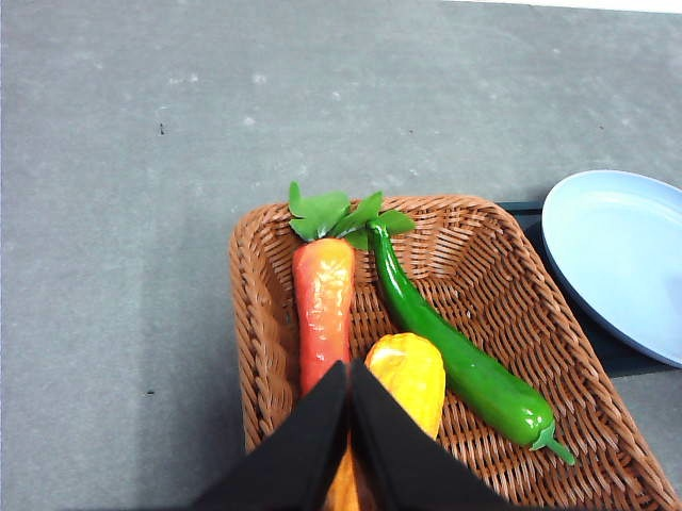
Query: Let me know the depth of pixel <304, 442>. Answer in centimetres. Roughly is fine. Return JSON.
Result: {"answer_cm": 8}
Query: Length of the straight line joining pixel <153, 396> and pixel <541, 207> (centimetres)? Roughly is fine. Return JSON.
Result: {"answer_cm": 36}
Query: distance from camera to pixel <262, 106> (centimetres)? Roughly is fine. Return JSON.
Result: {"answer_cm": 50}
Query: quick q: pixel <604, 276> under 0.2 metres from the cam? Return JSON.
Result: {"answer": false}
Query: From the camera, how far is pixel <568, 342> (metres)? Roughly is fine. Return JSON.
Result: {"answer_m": 0.29}
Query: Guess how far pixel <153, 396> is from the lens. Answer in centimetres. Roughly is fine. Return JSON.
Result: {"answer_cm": 29}
